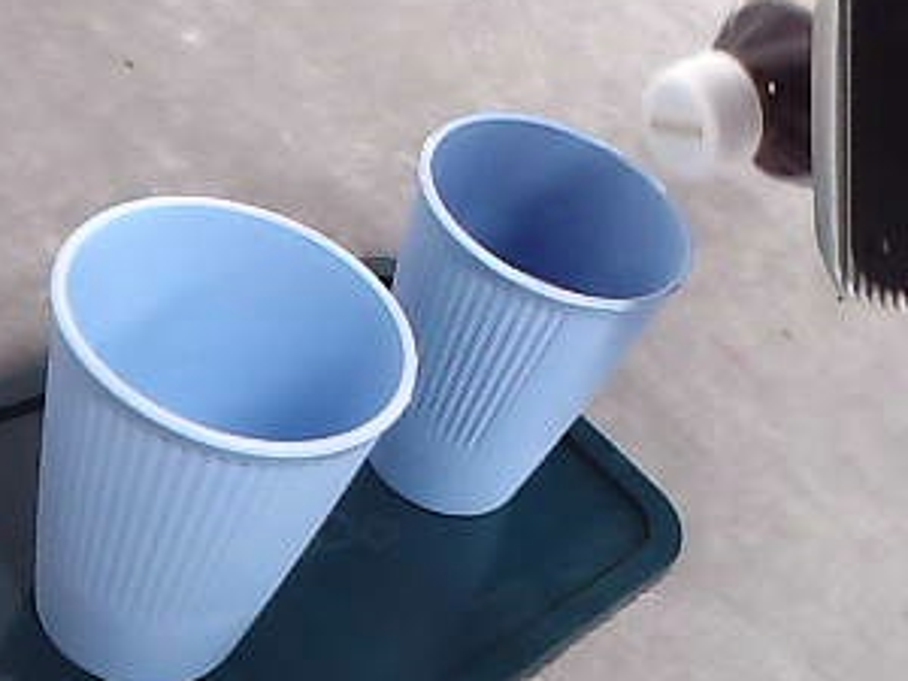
true width of the blue cup near (x=228, y=373) - 7.6 cm
the blue cup near (x=228, y=373) longest dimension - 12.1 cm
depth at the blue cup near (x=228, y=373) - 37.3 cm
